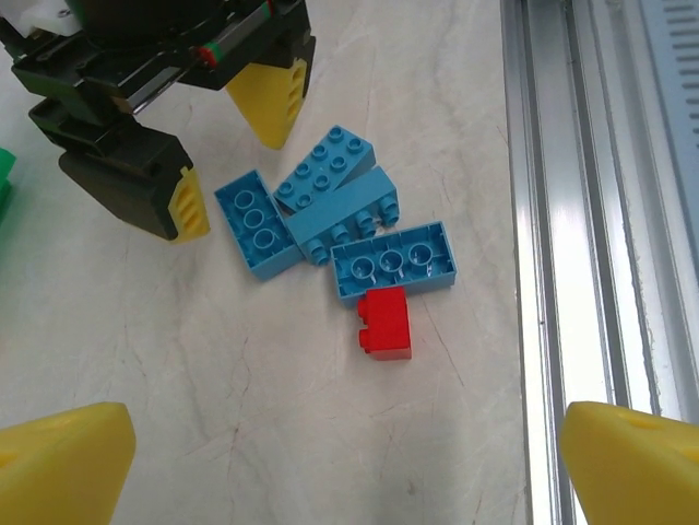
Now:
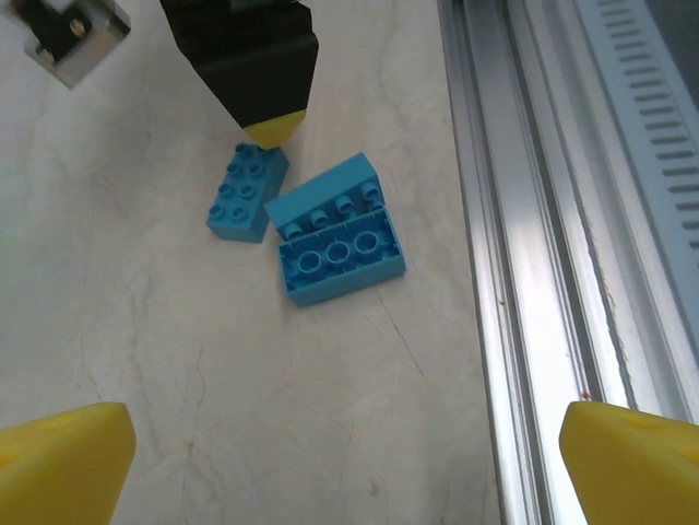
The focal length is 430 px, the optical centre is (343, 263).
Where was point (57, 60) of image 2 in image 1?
moved
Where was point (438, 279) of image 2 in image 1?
[483, 294]
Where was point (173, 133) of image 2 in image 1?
[216, 109]
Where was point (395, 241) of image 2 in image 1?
[450, 256]
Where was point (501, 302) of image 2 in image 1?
[542, 321]
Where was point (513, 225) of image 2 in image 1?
[561, 248]
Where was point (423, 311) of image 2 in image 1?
[467, 324]
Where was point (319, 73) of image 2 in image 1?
[371, 61]
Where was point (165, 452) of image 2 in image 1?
[211, 434]
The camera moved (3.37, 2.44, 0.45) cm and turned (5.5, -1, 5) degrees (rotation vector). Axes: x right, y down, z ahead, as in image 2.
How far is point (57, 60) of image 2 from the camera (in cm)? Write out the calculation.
Same point in image 1: it moved, so can't triangulate
Depth by eye ~ 18.4 cm
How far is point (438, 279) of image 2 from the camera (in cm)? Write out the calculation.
Same point in image 1: (483, 294)
Lens distortion: small
Without the rotation = (483, 294) rotated by (-5.5, 1, -5) degrees = (497, 323)
Shift in x = 497 - 438 = 59 px
Pixels from centre = 497 - 343 = 154 px
Depth = (focal length * move right - pixels from centre * move ahead) / shift = (430 * 3.37 - 154 * 0.45) / 59 = (1449.1 - 69.3) / 59 = 1379.8 / 59 = 23.4 cm
